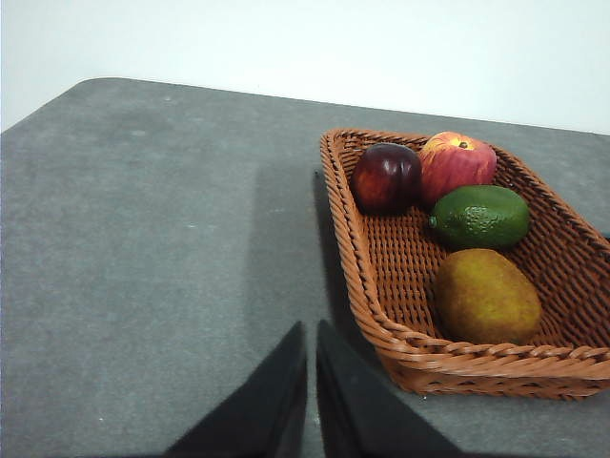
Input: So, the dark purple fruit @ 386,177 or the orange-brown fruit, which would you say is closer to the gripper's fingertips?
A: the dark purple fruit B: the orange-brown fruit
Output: B
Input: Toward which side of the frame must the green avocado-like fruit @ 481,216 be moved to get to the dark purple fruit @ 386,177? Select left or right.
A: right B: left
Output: B
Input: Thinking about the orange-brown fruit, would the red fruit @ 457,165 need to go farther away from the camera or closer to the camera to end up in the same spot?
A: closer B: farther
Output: A
